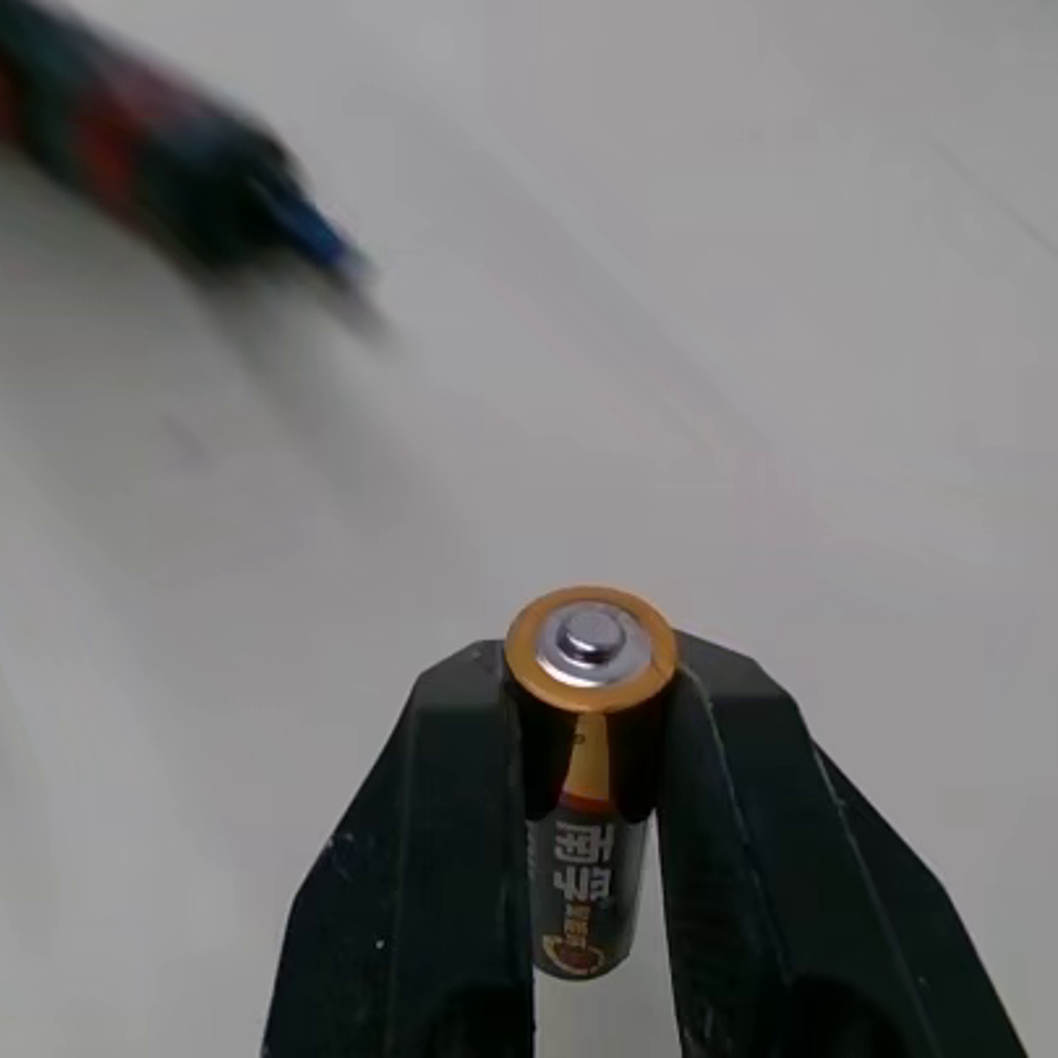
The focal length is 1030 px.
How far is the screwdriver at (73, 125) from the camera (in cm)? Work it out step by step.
True size ≈ 3.4 cm
Edges: (45, 172), (121, 47)
Apparent size = √((121 - 45)² + (172 - 47)²) = 146 px
Depth = focal length × true size / apparent size = 1030 × 3.4 / 146 = 24.0 cm
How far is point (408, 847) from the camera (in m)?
0.068
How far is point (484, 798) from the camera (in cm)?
7.1
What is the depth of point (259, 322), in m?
0.239
